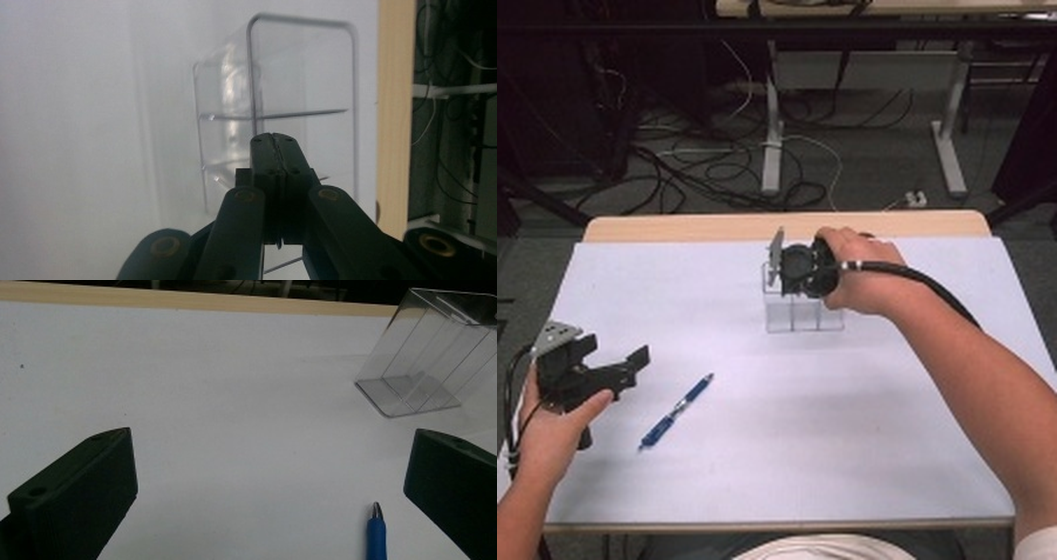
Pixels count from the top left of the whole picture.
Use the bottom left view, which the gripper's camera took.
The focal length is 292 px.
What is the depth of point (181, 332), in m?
0.315
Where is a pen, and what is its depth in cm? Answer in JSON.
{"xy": [376, 551], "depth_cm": 17.7}
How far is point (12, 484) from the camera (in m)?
0.169
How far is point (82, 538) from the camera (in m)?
0.066
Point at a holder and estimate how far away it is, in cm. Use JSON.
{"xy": [430, 356], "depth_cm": 24.2}
